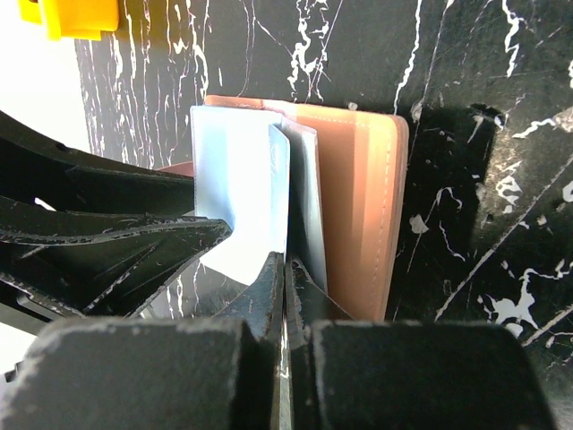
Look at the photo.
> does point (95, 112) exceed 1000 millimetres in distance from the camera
Nope.
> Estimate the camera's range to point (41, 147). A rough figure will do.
Approx. 16 centimetres.
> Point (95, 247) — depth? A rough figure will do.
Approx. 16 centimetres.
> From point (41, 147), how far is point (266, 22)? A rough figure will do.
Approx. 12 centimetres.
